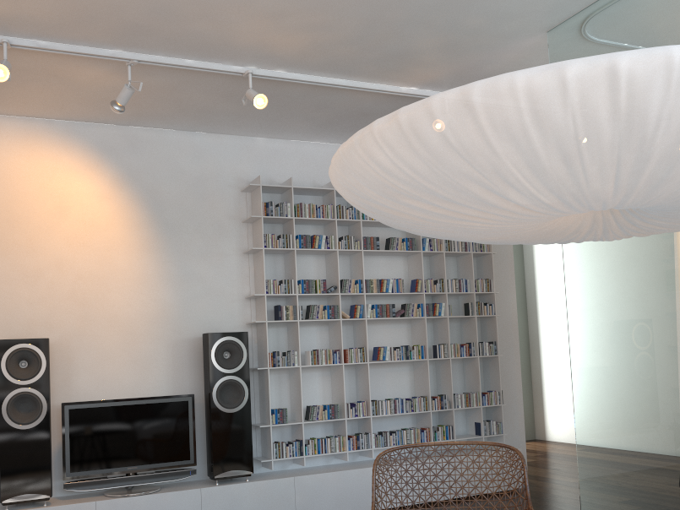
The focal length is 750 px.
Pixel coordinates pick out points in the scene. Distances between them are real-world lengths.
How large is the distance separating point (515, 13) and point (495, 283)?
2.98 m

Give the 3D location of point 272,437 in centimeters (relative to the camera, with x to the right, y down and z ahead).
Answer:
(-49, 132, 535)

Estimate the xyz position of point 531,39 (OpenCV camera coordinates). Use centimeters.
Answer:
(104, -117, 410)

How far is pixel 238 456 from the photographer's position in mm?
4909

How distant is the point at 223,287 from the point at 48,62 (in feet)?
6.25

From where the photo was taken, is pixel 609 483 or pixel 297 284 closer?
pixel 609 483

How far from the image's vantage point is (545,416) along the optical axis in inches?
349

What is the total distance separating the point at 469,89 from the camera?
1.47 m

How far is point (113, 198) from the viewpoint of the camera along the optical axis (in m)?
5.15

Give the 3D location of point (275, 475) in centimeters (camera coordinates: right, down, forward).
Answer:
(-45, 153, 510)

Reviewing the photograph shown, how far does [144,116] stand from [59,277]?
1.20 metres

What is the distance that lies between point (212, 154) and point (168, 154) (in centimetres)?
32

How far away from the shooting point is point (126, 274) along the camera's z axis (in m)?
5.11

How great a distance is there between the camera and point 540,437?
893cm

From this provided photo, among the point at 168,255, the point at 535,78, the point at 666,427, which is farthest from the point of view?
the point at 168,255

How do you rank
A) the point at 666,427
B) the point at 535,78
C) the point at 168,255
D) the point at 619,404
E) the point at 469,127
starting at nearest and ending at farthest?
the point at 535,78 → the point at 469,127 → the point at 666,427 → the point at 619,404 → the point at 168,255

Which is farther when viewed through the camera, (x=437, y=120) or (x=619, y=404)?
(x=619, y=404)

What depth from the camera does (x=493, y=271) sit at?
20.0 feet

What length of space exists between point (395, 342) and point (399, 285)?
18.9 inches

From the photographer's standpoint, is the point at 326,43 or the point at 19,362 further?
the point at 19,362

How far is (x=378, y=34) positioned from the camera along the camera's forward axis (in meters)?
3.97

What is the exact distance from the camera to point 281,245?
5.38 meters

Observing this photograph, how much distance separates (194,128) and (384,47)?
5.90 ft
